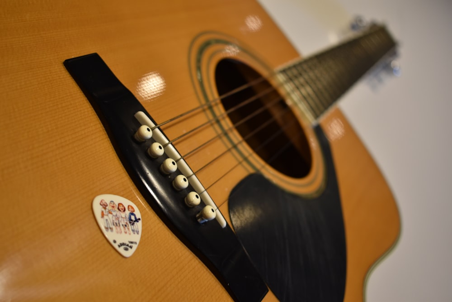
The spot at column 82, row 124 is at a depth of 14 centimetres.
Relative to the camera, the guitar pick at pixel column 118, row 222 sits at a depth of 13 centimetres.
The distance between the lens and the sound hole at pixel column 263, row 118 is 26 centimetres.
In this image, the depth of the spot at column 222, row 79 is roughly 26 centimetres.
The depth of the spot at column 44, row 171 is 13 centimetres.
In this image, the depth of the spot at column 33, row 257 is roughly 12 centimetres.
